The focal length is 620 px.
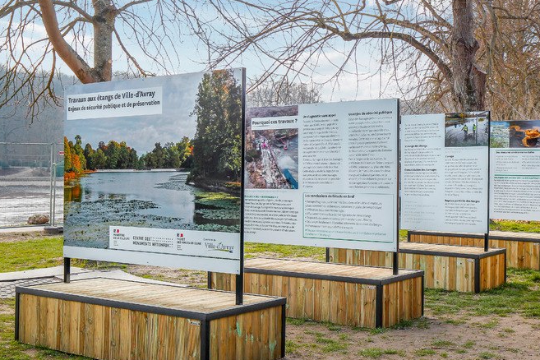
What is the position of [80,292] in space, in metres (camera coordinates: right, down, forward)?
(-1.65, 0.98, 5.43)

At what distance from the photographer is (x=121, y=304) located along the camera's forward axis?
16.2 ft

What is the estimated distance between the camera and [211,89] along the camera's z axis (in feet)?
16.5

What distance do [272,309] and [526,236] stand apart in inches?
301

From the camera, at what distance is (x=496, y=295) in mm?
8481

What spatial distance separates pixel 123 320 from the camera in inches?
193

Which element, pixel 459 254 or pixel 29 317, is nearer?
pixel 29 317

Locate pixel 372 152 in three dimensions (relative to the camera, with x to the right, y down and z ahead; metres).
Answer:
(1.11, -0.30, 6.76)

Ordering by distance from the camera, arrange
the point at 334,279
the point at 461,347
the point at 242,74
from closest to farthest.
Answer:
the point at 242,74 → the point at 461,347 → the point at 334,279

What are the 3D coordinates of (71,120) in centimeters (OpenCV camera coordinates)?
(-189, -57, 596)

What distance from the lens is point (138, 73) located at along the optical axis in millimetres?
11844

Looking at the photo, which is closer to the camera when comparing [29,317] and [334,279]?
[29,317]

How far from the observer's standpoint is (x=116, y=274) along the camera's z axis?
948 centimetres

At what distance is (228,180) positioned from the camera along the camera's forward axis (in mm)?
5011

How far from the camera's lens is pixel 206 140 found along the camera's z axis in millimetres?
5122

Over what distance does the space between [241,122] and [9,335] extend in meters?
3.11

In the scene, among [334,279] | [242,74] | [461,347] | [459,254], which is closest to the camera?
[242,74]

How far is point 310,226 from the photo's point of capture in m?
7.09

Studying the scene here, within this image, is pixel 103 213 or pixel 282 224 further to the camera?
pixel 282 224

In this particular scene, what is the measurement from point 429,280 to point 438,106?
9.26 metres

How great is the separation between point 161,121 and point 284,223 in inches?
94.7

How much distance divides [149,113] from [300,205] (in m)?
2.41

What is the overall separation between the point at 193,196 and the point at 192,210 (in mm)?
126
